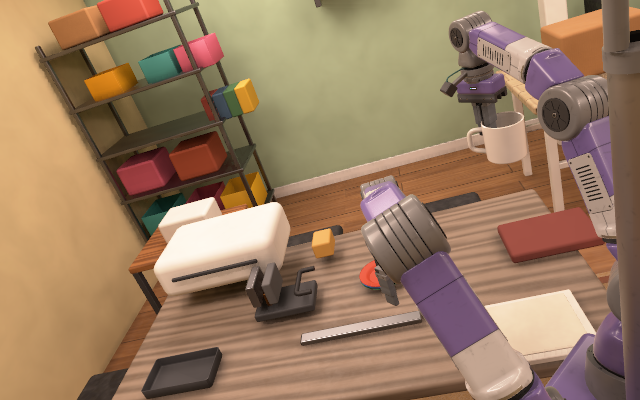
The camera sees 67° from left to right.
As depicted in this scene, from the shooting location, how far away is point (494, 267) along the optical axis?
1457 millimetres

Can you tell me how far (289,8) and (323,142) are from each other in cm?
108.8

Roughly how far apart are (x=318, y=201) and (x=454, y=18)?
1.745m

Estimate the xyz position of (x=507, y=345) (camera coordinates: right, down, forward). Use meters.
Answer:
(0.235, 0.182, 0.607)

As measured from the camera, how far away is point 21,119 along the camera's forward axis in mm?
2794

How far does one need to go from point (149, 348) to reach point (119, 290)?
1.779 meters

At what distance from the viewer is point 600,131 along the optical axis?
2.574 ft

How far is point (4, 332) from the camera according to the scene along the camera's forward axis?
2351mm

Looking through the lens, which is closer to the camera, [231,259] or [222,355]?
[222,355]

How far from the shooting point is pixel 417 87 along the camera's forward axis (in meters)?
3.823

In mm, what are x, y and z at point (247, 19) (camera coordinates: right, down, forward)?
(-549, -1367, 3671)

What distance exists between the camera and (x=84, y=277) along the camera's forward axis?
2969mm

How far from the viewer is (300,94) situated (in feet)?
12.838

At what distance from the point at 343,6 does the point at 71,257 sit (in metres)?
2.525

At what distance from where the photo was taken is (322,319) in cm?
149.9

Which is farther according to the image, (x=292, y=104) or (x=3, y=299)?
(x=292, y=104)

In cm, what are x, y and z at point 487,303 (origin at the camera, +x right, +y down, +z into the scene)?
(46.2, 28.6, 133.7)

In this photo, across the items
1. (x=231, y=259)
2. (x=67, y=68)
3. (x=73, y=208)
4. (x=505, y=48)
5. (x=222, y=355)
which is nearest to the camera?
(x=505, y=48)

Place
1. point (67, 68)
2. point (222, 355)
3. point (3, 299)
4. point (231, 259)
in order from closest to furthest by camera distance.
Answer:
point (222, 355)
point (231, 259)
point (3, 299)
point (67, 68)

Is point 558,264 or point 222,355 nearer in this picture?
point 558,264

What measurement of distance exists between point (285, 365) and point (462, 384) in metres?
0.491

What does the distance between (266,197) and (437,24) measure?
1.822 meters

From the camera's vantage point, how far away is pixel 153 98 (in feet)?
13.166
